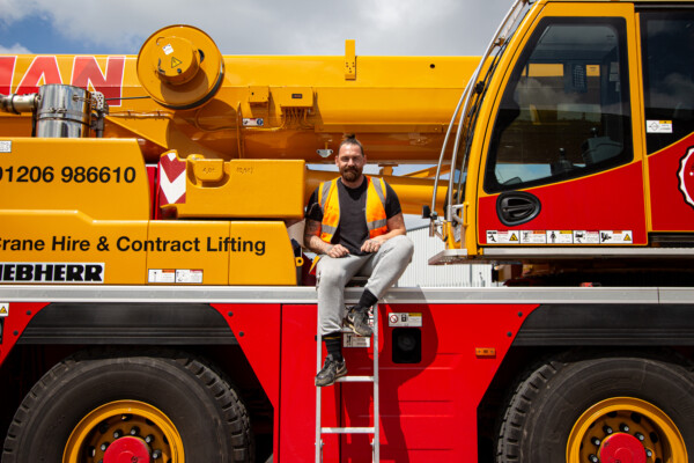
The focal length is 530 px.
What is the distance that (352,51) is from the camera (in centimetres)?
456

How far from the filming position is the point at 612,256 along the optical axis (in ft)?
11.4

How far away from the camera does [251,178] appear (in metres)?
3.74

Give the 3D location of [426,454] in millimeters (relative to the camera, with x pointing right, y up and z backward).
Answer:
(524, -1473, -3502)

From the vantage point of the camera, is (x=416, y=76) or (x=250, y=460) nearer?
(x=250, y=460)

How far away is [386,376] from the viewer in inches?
140

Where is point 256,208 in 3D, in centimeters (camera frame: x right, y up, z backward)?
(-64, 16, -371)

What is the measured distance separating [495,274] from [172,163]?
3.26 metres

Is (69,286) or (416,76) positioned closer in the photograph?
(69,286)

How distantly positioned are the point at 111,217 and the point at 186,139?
3.69 feet

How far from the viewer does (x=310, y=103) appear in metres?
4.40

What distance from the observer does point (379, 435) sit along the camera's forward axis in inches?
138

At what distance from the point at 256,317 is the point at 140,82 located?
7.40 ft

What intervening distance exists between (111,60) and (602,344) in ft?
14.9

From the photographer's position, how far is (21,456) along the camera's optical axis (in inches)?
132

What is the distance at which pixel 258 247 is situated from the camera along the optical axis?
11.9 ft

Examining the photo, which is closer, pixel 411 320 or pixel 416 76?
pixel 411 320

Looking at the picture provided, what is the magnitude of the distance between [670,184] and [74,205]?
13.1ft

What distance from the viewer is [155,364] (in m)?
3.47

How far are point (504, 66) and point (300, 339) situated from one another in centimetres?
231

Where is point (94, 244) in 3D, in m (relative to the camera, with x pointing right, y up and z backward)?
(-1.70, -0.09, -3.56)
